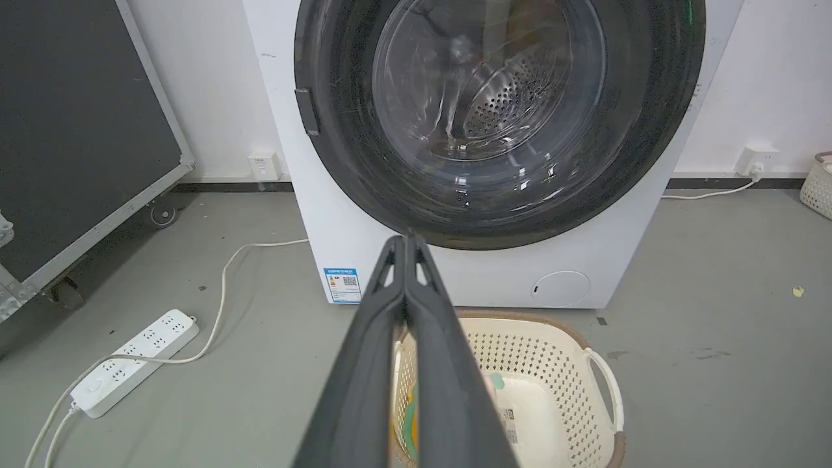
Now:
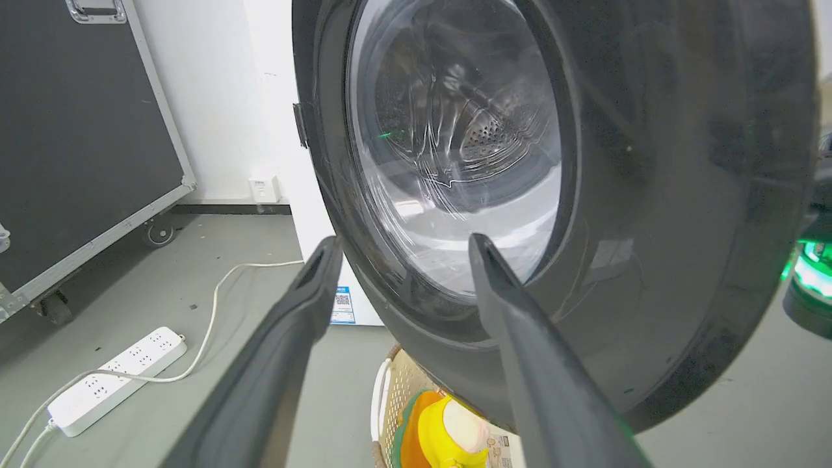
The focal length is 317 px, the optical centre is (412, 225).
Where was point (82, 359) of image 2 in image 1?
[97, 343]
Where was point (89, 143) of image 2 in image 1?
[83, 126]
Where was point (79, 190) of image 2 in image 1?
[78, 176]
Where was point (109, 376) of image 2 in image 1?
[126, 359]
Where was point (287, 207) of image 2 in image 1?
[289, 184]
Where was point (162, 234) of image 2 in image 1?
[165, 215]
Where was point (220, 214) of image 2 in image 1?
[221, 193]
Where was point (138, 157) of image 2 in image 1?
[134, 138]
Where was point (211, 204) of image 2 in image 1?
[211, 182]
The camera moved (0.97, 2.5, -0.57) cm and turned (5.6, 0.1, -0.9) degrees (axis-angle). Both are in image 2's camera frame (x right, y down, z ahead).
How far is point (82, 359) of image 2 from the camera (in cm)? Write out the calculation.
Same point in image 1: (97, 343)
Lens distortion: too large to triangulate
Depth by eye ≈ 68.2 cm
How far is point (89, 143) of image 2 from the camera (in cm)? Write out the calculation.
Same point in image 1: (83, 126)
Lens distortion: too large to triangulate
Depth by eye ≈ 76.4 cm
